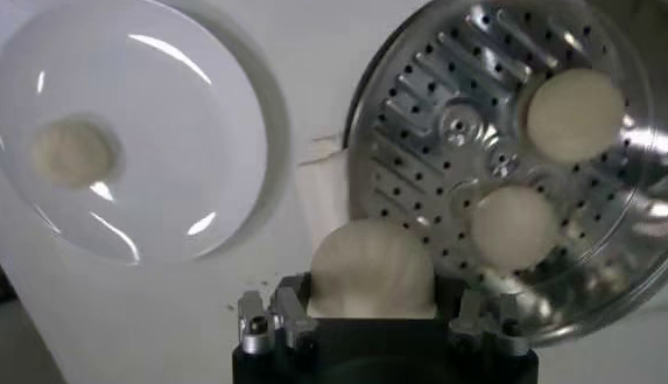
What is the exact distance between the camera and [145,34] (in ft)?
1.438

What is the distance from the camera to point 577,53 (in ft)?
1.034

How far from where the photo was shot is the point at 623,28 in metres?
0.300

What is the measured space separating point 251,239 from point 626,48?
45.6cm

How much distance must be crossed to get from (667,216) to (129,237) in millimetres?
592

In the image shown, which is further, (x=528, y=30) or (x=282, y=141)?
(x=282, y=141)

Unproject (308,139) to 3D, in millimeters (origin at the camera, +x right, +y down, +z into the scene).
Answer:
(-31, -65, 480)

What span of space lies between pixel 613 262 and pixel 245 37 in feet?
1.461

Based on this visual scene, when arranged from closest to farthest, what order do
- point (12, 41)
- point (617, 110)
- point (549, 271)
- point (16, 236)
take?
point (617, 110)
point (549, 271)
point (12, 41)
point (16, 236)

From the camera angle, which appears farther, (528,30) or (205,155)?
(205,155)

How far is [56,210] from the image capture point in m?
0.500

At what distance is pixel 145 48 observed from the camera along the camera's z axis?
44.7 cm

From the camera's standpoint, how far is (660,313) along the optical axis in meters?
0.542

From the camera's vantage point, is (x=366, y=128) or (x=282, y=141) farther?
(x=282, y=141)

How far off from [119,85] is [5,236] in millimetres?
262

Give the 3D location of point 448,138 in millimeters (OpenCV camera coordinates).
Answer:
(103, -48, 337)

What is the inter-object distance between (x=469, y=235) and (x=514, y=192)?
60mm

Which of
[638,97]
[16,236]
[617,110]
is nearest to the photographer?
[617,110]

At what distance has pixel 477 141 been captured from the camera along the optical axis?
338 millimetres

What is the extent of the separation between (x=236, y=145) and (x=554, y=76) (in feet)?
1.146

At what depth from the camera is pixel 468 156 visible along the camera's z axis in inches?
13.46

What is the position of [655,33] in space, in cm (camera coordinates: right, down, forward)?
(24.9, -12.2, 28.0)

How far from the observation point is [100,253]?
1.707ft
